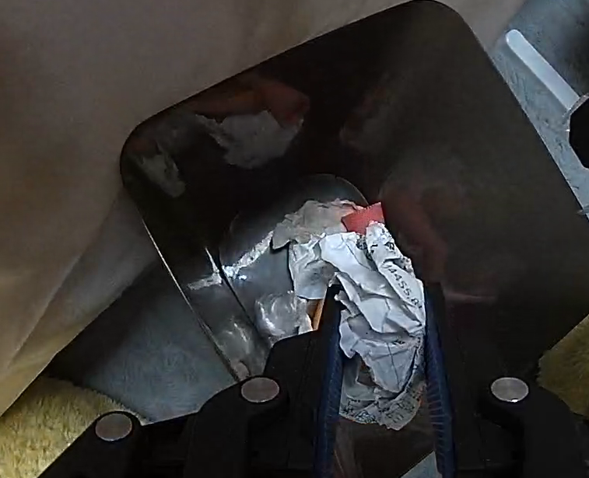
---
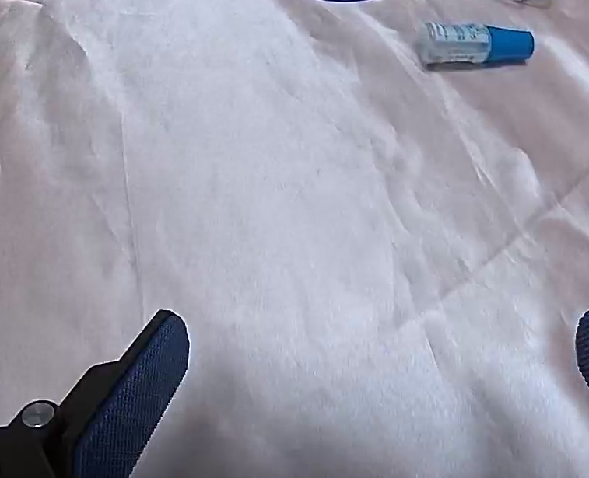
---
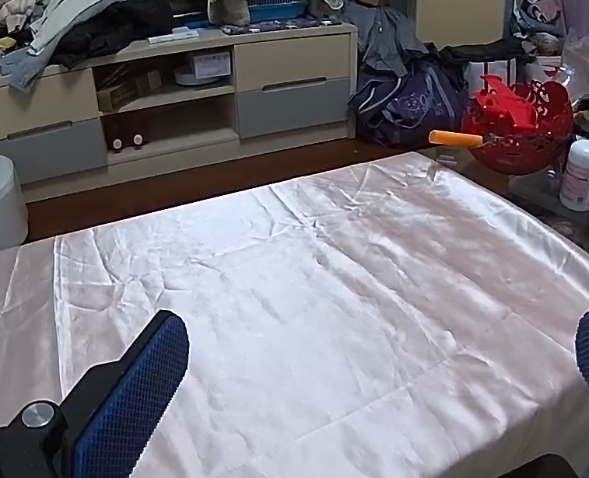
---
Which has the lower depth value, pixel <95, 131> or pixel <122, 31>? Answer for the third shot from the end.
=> Pixel <122, 31>.
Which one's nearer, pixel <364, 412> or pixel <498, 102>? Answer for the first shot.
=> Pixel <364, 412>.
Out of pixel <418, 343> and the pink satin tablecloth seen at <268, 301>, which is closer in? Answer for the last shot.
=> Pixel <418, 343>.
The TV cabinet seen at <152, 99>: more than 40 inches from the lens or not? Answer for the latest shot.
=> Yes.
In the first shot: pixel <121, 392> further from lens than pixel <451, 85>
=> Yes.
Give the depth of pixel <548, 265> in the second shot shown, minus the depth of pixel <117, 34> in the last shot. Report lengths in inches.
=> -52.9 inches.
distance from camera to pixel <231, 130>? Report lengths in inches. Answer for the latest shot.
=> Approx. 71.9 inches.
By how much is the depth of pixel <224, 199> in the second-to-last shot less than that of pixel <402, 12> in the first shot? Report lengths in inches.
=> 1.4 inches.
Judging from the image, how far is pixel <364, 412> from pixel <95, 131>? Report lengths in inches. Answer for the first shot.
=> Approx. 4.9 inches.
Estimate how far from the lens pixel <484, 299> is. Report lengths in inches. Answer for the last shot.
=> Approx. 20.3 inches.
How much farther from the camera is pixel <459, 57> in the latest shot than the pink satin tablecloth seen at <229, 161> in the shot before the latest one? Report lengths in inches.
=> 65.0 inches.
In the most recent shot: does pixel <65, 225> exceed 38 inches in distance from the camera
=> Yes.
